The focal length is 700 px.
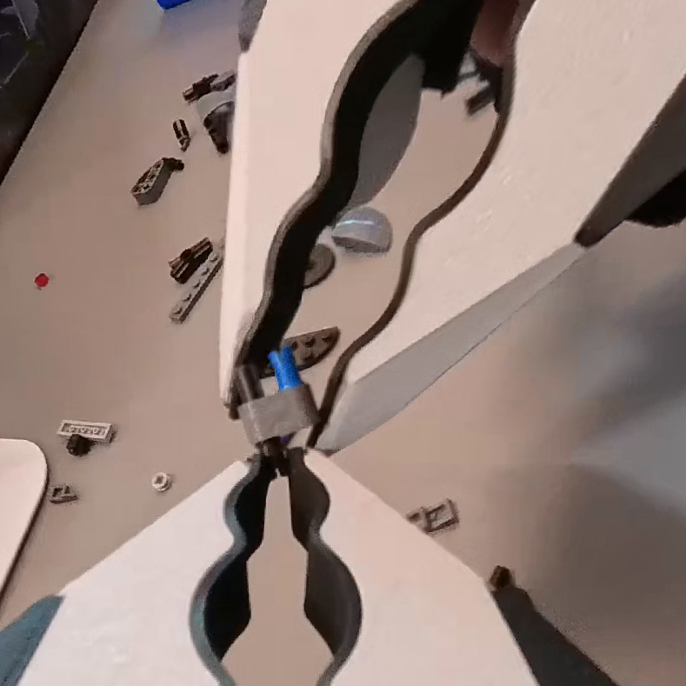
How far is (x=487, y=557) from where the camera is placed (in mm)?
214

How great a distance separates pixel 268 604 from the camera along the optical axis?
0.757 ft

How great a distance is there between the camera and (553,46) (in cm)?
12.4

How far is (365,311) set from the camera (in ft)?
0.986

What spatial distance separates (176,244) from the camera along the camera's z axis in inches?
15.16

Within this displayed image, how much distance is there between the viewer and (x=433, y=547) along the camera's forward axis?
0.101 metres

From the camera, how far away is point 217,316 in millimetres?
336

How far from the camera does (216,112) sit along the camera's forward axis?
16.65 inches
